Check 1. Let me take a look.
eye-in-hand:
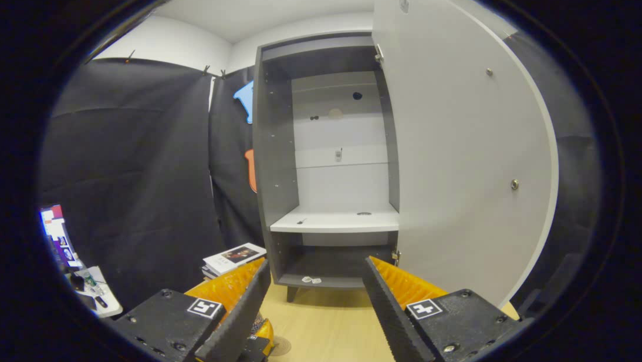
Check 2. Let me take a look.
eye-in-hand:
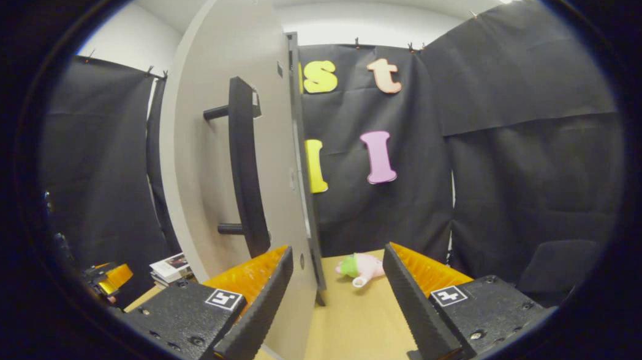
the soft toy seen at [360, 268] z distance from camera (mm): 628
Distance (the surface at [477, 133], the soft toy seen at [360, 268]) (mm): 912
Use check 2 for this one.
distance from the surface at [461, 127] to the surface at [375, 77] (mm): 595
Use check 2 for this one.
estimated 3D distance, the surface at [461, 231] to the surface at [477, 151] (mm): 563
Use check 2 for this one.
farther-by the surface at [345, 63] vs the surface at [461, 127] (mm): 145
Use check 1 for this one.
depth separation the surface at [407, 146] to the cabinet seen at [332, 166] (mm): 359
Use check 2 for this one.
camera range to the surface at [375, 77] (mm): 980
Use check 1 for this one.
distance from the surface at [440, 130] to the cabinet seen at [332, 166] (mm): 505
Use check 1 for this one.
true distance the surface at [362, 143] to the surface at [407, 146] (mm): 340
